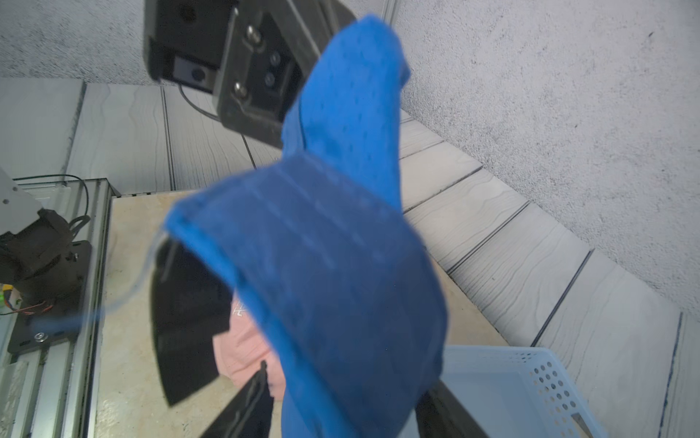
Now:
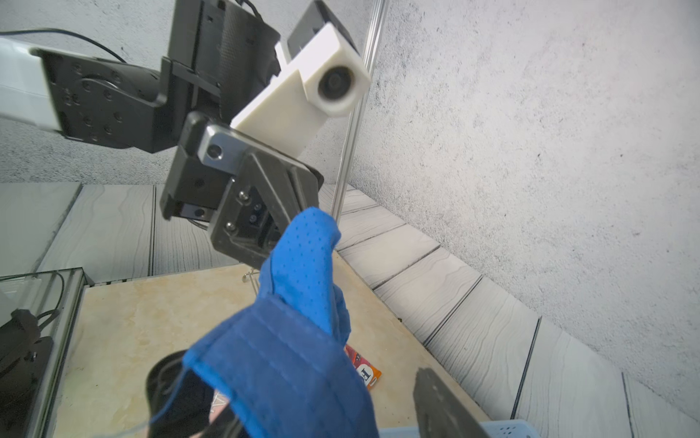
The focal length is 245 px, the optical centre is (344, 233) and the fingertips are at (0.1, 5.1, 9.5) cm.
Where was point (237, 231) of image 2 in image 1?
[250, 99]
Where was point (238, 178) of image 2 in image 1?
[243, 5]
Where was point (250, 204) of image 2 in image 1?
[264, 51]
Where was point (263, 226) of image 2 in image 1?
[284, 93]
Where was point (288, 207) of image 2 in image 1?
[320, 40]
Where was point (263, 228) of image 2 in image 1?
[285, 97]
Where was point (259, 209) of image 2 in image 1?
[277, 64]
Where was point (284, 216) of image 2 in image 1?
[315, 55]
